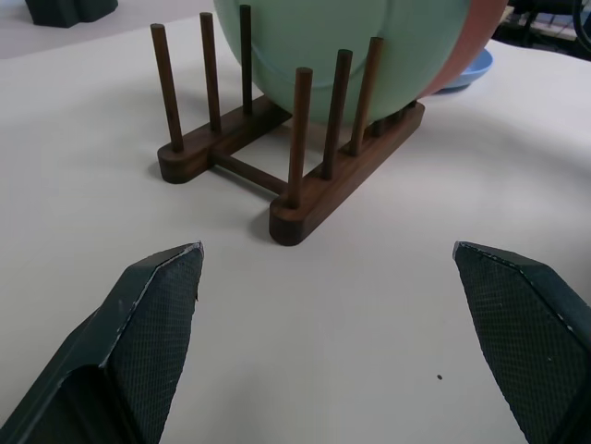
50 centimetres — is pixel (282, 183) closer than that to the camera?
yes

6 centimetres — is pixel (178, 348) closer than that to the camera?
no

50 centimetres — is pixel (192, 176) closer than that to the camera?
yes

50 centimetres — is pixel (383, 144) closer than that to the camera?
yes

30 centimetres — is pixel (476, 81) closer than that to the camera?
no

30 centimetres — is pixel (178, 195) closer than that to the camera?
yes

